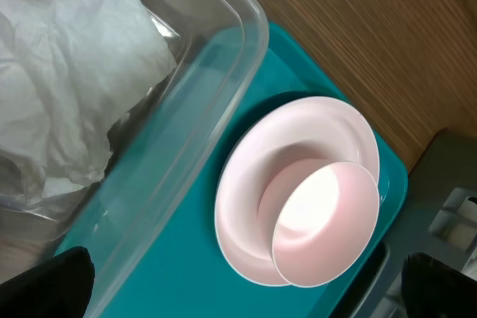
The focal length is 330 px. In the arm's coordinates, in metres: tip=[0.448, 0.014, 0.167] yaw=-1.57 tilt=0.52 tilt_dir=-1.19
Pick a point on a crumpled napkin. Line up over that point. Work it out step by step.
Crumpled napkin: at (38, 60)
Going straight down, the gripper lands at: (140, 143)
Offset right in the picture ≈ -0.053 m
Offset up in the picture ≈ 0.057 m
Picture right, in the arm's axes = (cos(yaw), sin(yaw)) = (cos(-1.57), sin(-1.57)) = (0.001, -1.000)
Picture up, in the arm's axes = (-sin(yaw), cos(yaw)) = (1.000, 0.001)
Move = offset right × picture right + offset up × picture up = -0.053 × (0.001, -1.000) + 0.057 × (1.000, 0.001) = (0.057, 0.053) m
Target = tip + move = (0.448, 0.014) + (0.057, 0.053) = (0.505, 0.067) m
Length of the move = √(0.057² + 0.053²) = 0.078 m
Lined up before moving (within 0.02 m)? 0.078 ≥ 0.02, so no
